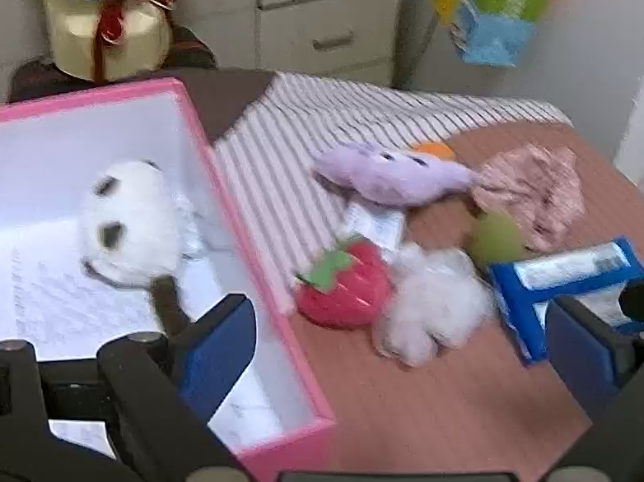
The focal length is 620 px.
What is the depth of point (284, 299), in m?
0.417
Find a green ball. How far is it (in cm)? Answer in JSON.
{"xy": [495, 235], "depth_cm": 44.8}
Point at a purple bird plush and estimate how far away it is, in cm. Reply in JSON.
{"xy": [388, 173], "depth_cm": 44.9}
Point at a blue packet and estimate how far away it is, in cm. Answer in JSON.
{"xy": [569, 276], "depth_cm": 43.9}
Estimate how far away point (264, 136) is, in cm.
55.7
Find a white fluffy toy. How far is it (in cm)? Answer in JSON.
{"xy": [433, 301], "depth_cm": 37.3}
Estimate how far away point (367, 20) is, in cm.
136.7
